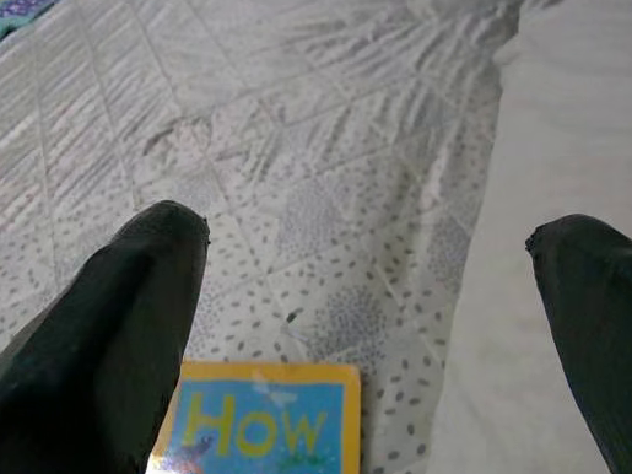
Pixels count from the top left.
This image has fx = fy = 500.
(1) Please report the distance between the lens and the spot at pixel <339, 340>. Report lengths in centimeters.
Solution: 43.5 cm
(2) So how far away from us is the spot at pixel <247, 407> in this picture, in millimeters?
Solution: 407 mm
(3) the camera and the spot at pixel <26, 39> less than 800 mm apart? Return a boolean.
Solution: False
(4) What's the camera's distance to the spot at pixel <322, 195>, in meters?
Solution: 0.542 m
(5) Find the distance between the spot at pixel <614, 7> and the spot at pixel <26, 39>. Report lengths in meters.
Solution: 0.980 m
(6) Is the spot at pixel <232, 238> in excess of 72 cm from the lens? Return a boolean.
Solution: False
